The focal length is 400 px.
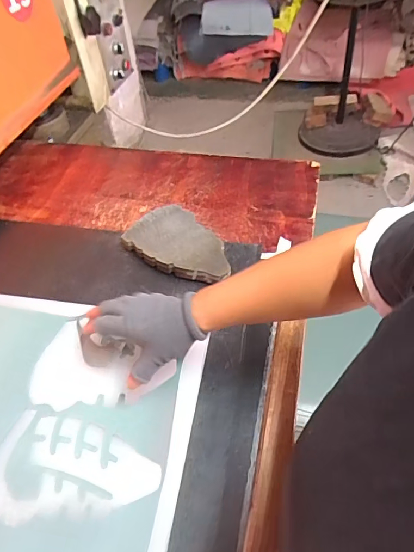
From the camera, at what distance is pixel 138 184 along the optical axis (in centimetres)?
79.9

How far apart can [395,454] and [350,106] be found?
2.290 meters

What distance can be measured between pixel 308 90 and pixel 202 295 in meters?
2.425

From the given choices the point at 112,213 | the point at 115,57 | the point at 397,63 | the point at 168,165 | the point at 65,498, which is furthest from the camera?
the point at 397,63

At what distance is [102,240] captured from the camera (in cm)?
70.2

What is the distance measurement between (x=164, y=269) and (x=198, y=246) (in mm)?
64

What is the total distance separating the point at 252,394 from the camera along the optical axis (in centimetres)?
50.4

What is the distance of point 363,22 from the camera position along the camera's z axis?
2424 mm

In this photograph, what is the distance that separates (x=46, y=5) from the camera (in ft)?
2.813

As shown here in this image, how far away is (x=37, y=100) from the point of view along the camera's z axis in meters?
0.859

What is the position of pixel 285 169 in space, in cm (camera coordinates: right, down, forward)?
(15.0, -20.5, 79.3)

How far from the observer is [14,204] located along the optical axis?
773mm

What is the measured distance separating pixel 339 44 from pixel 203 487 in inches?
104.65

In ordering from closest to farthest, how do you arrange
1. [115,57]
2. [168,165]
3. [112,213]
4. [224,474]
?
1. [224,474]
2. [112,213]
3. [168,165]
4. [115,57]

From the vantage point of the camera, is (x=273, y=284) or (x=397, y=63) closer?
(x=273, y=284)

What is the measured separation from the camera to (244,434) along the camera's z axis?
0.475m

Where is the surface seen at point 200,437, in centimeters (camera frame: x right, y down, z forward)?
(-0.8, 18.9, 46.9)

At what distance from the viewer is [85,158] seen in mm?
880

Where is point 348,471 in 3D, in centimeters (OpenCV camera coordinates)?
(7.6, 10.6, 21.9)

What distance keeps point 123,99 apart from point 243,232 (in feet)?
5.667

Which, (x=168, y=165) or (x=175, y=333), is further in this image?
(x=168, y=165)

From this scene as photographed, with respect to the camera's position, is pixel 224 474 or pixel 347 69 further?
pixel 347 69

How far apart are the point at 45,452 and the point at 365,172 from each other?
1.999 m
